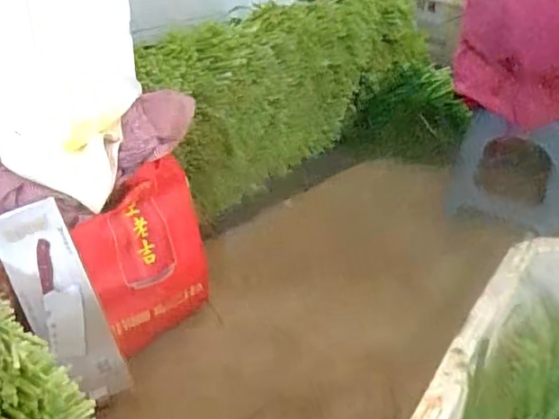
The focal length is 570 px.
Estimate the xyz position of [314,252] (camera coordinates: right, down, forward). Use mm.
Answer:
(86, 108, 1457)

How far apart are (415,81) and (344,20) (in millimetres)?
436

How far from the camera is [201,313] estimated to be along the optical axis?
1087 millimetres

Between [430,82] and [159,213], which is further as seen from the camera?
[430,82]

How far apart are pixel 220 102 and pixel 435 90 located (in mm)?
962

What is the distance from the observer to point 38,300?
2.786ft

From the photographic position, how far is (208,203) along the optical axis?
4.518ft

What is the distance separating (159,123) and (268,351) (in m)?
0.458

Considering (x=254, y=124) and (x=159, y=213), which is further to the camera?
(x=254, y=124)

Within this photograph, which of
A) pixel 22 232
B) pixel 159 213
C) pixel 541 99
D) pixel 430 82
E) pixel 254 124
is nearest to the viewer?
pixel 22 232

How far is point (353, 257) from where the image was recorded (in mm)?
1452

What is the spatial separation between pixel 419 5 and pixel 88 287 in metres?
1.861

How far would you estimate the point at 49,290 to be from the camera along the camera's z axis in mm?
855

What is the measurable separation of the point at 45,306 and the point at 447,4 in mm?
2001

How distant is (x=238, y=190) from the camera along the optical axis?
1.444 m

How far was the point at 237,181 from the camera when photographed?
142.6 cm

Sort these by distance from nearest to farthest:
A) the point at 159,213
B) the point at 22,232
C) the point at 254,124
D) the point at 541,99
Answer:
the point at 22,232 < the point at 159,213 < the point at 541,99 < the point at 254,124

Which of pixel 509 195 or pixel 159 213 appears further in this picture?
pixel 509 195

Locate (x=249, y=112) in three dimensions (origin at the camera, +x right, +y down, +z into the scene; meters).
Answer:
(-0.075, -0.242, 1.433)

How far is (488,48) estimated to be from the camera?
4.361 feet

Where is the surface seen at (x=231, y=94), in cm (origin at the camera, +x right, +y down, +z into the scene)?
(-11.4, -27.2, 135.1)

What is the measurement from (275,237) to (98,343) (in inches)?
25.76

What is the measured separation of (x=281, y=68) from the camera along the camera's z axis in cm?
154.0
